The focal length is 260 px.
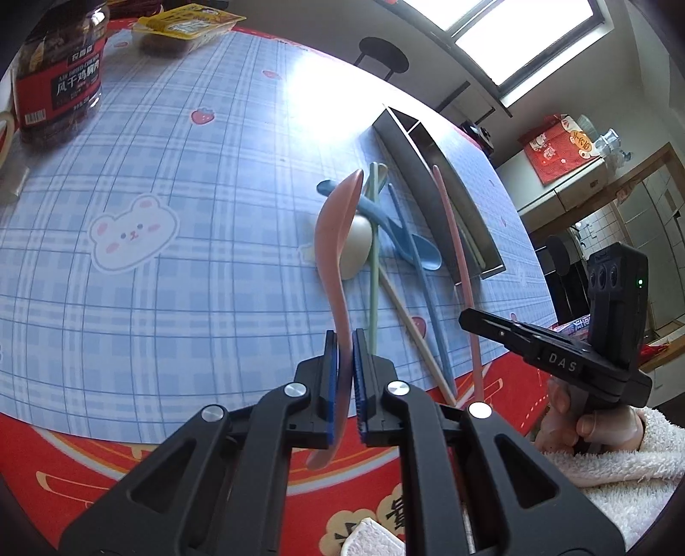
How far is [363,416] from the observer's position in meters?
0.066

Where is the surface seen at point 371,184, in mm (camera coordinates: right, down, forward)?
(29, -89, 251)

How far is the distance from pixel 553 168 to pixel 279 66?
1.991 m

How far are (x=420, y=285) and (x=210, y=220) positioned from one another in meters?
0.205

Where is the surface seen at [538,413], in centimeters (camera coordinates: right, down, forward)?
(35.3, 24.9, 32.5)

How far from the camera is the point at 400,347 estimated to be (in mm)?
217

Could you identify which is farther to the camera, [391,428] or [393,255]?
[393,255]

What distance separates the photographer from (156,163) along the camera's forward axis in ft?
0.519

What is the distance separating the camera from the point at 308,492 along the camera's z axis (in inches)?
5.06

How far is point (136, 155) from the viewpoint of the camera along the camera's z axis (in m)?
0.149

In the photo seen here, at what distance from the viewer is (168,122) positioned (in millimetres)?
175

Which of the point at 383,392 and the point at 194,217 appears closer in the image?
the point at 383,392

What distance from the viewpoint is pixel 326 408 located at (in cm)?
6.7

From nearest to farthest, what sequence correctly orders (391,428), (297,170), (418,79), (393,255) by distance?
(391,428) < (297,170) < (393,255) < (418,79)

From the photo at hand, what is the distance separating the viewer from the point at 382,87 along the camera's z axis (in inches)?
19.30

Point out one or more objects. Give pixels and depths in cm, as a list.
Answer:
- pink spoon (334, 240): 10.9 cm
- dark stool (381, 56): 86.1 cm

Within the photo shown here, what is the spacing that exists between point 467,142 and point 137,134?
0.824m

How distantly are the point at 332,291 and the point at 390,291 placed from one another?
13.4 centimetres
